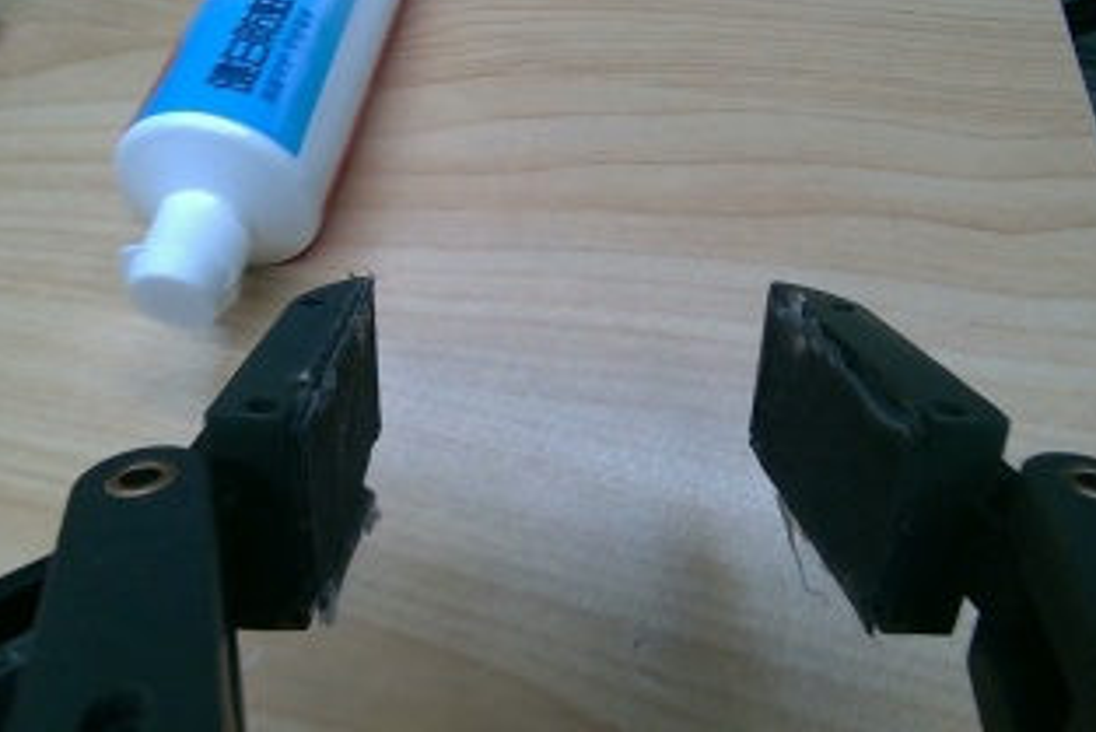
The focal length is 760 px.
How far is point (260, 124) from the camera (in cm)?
13.1
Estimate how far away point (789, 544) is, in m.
0.12
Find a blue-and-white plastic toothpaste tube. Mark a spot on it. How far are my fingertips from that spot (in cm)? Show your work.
Where the fingertips would meet: pixel (566, 355), depth ≈ 11.2 cm
Blue-and-white plastic toothpaste tube: pixel (232, 145), depth ≈ 12.9 cm
Forward = object depth − fingertip depth = 12.9 − 11.2 = 1.7 cm
Right of the fingertips ≈ -5.5 cm
Down from the fingertips ≈ -3.5 cm
Straight-line distance = √(forward² + right² + down²) = √(1.7² + (-5.5)² + (-3.5)²) = 6.7 cm
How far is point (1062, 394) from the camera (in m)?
0.13
